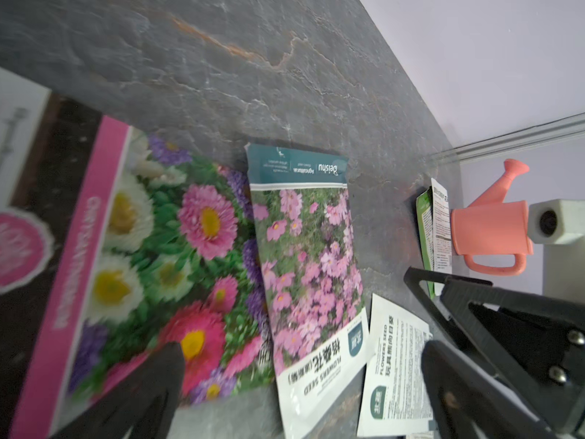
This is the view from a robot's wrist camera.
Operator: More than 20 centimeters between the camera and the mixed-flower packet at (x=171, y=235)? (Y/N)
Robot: N
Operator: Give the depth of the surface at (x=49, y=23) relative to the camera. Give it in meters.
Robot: 0.096 meters
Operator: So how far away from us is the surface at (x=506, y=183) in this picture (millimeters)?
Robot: 480 millimeters
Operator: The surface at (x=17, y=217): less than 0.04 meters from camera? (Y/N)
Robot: N
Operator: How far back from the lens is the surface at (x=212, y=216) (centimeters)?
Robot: 13.5 centimeters
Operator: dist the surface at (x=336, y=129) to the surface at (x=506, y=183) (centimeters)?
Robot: 45.6 centimeters
